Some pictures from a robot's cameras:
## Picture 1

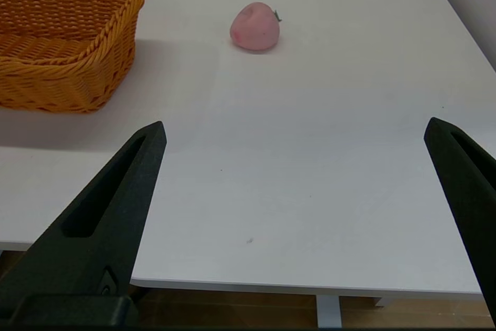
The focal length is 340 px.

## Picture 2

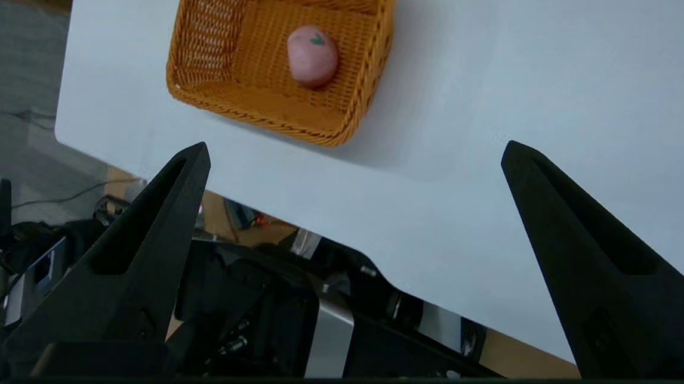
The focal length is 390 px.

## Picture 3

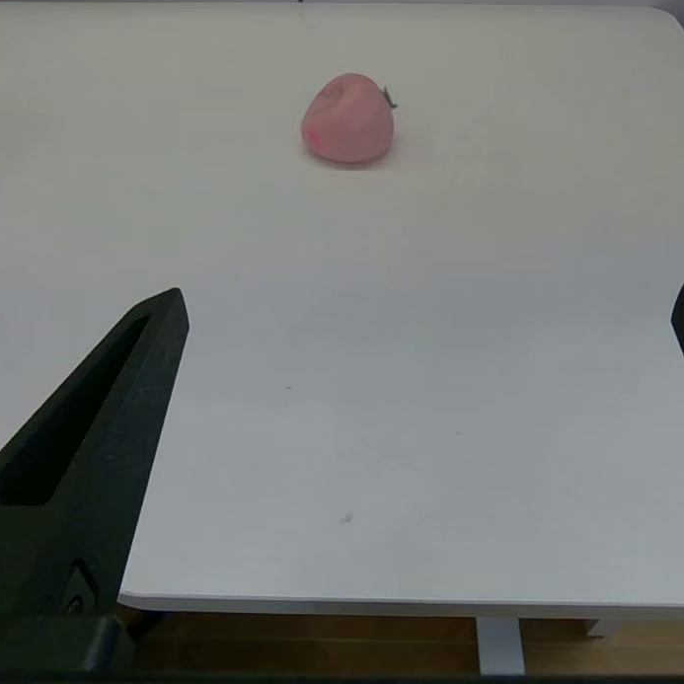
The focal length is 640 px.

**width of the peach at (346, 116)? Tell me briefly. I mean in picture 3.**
About 58 millimeters.

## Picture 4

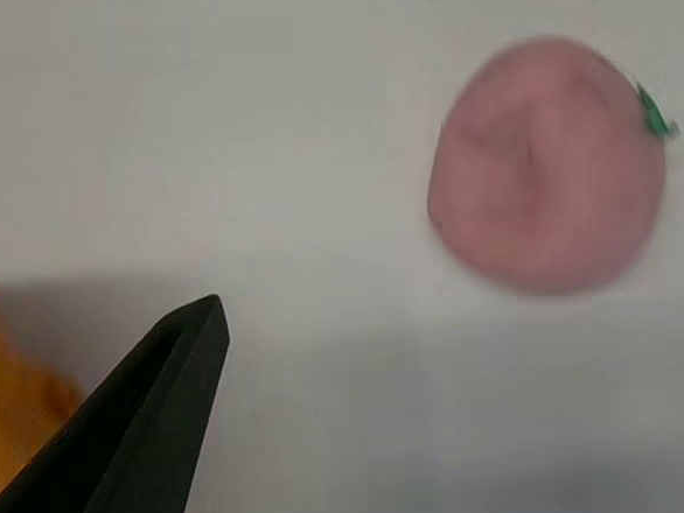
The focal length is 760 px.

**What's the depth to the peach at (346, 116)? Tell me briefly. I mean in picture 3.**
Looks like 396 millimeters.

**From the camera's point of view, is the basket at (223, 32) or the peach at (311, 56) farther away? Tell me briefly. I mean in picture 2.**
The basket, by depth.

